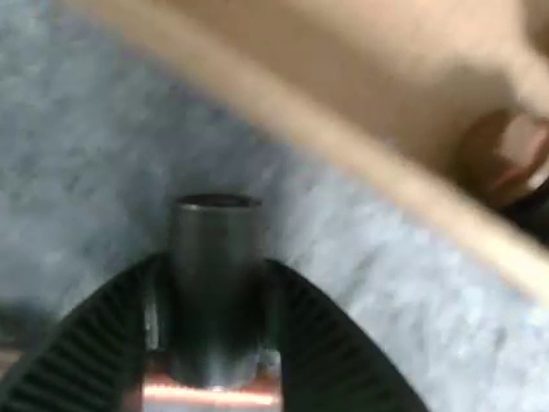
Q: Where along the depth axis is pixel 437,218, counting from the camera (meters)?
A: 0.073 meters
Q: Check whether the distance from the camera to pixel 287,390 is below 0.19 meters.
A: Yes
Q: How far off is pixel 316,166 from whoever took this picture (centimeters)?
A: 12.1 centimeters
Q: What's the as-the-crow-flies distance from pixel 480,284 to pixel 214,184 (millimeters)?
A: 59 millimeters
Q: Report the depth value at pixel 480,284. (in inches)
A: 5.0 inches
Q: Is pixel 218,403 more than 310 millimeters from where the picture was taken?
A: No
